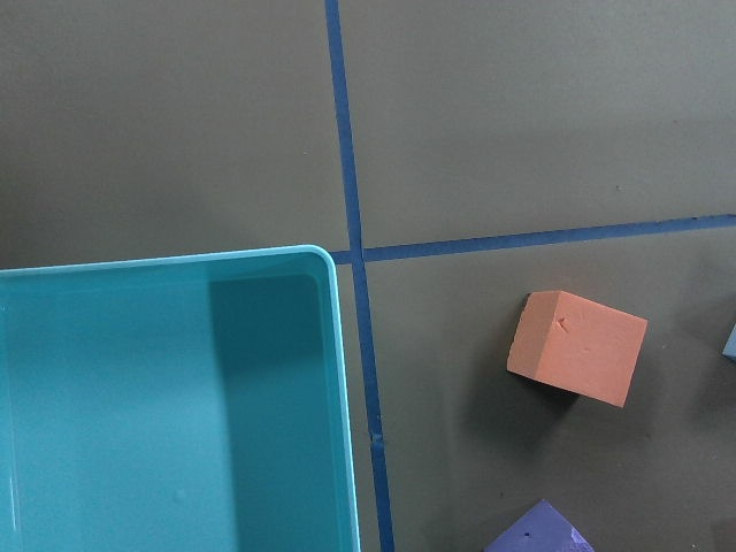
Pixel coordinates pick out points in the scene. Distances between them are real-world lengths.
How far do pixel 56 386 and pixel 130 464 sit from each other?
0.074 m

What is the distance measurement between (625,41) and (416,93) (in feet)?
0.565

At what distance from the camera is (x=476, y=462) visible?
0.398 metres

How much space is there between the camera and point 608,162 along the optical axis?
1.359 ft

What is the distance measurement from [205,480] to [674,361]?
363 millimetres

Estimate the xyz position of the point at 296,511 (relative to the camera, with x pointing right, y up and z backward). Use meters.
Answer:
(-0.052, -0.167, -0.384)

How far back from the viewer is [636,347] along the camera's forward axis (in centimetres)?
35.2

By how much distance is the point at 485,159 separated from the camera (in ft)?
1.333

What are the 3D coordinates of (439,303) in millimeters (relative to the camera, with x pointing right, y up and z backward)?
(53, -18, -400)

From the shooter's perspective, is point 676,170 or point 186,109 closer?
point 186,109

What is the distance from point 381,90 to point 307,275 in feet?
0.491

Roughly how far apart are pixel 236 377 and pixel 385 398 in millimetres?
109

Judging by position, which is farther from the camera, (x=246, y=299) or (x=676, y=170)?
(x=676, y=170)

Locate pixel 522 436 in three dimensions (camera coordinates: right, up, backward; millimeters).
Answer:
(116, -118, -402)

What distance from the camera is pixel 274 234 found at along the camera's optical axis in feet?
1.283

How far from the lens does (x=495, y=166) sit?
0.407 m

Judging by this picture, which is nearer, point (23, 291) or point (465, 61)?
point (23, 291)

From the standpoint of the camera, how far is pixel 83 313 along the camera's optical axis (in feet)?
1.233

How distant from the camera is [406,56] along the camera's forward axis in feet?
1.325

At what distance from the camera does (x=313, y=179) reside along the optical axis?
39.5cm

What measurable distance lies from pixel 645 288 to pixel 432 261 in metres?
0.168
